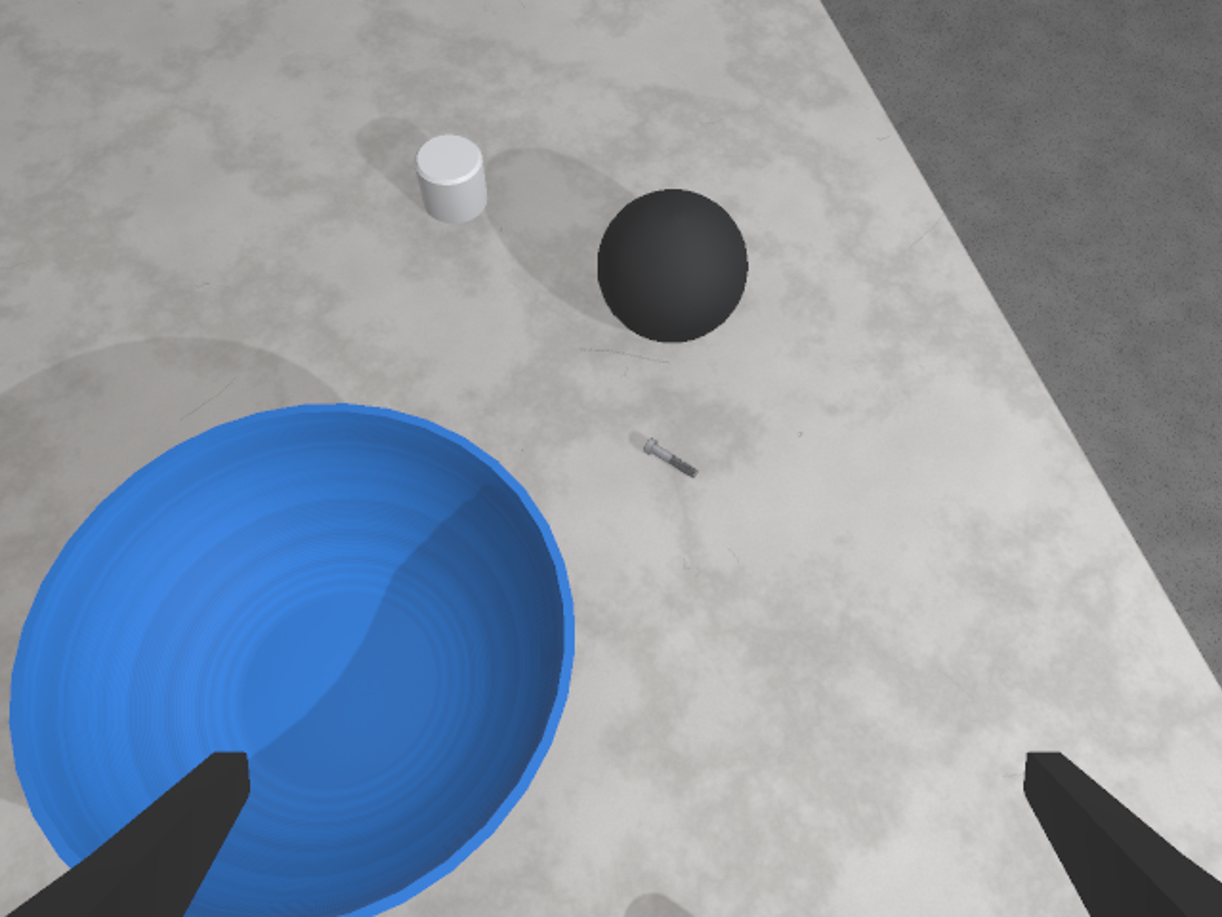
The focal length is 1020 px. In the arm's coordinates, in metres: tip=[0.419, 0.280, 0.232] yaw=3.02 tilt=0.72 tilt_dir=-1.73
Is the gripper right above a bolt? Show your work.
Bolt: pixel (669, 457)
Going straight down, the gripper lands at: (615, 894)
Gap right in the picture ≈ 0.017 m
Gap up in the picture ≈ 0.146 m
Picture right, in the arm's axes = (cos(yaw), sin(yaw)) = (cos(3.02), sin(3.02)) = (-0.993, 0.121)
Picture up, in the arm's axes = (-sin(yaw), cos(yaw)) = (-0.121, -0.993)
Move = gap right * picture right + gap up * picture up = 0.017 * (-0.993, 0.121) + 0.146 * (-0.121, -0.993) = (-0.035, -0.143) m
Target = tip + move = (0.419, 0.280) + (-0.035, -0.143) = (0.384, 0.137) m
Distance to move = sqrt((-0.035)^2 + (-0.143)^2) = 0.147 m
Lined up (within 0.02 m)? 0.147 >= 0.02, so no
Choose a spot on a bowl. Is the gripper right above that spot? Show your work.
Bowl: pixel (300, 656)
Going straight down, the gripper lands at: (615, 894)
Gap right in the picture ≈ -0.104 m
Gap up in the picture ≈ 0.071 m
Picture right, in the arm's axes = (cos(yaw), sin(yaw)) = (cos(3.02), sin(3.02)) = (-0.993, 0.121)
Picture up, in the arm's axes = (-sin(yaw), cos(yaw)) = (-0.121, -0.993)
Move = gap right * picture right + gap up * picture up = -0.104 * (-0.993, 0.121) + 0.071 * (-0.121, -0.993) = (0.095, -0.083) m
Target = tip + move = (0.419, 0.280) + (0.095, -0.083) = (0.514, 0.197) m
Distance to move = sqrt(0.095^2 + (-0.083)^2) = 0.126 m
Lined up (within 0.02 m)? 0.126 >= 0.02, so no
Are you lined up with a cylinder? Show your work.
Cylinder: pixel (451, 178)
Going straight down, the gripper lands at: (615, 894)
Gap right in the picture ≈ -0.069 m
Gap up in the picture ≈ 0.259 m
Picture right, in the arm's axes = (cos(yaw), sin(yaw)) = (cos(3.02), sin(3.02)) = (-0.993, 0.121)
Picture up, in the arm's axes = (-sin(yaw), cos(yaw)) = (-0.121, -0.993)
Move = gap right * picture right + gap up * picture up = -0.069 * (-0.993, 0.121) + 0.259 * (-0.121, -0.993) = (0.037, -0.266) m
Target = tip + move = (0.419, 0.280) + (0.037, -0.266) = (0.456, 0.014) m
Distance to move = sqrt(0.037^2 + (-0.266)^2) = 0.269 m
Lined up (within 0.02 m)? 0.269 >= 0.02, so no
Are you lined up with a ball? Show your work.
Ball: pixel (673, 266)
Going straight down, the gripper lands at: (615, 894)
Gap right in the picture ≈ 0.016 m
Gap up in the picture ≈ 0.197 m
Picture right, in the arm's axes = (cos(yaw), sin(yaw)) = (cos(3.02), sin(3.02)) = (-0.993, 0.121)
Picture up, in the arm's axes = (-sin(yaw), cos(yaw)) = (-0.121, -0.993)
Move = gap right * picture right + gap up * picture up = 0.016 * (-0.993, 0.121) + 0.197 * (-0.121, -0.993) = (-0.040, -0.194) m
Target = tip + move = (0.419, 0.280) + (-0.040, -0.194) = (0.379, 0.086) m
Distance to move = sqrt((-0.040)^2 + (-0.194)^2) = 0.198 m
Lined up (within 0.02 m)? 0.198 >= 0.02, so no
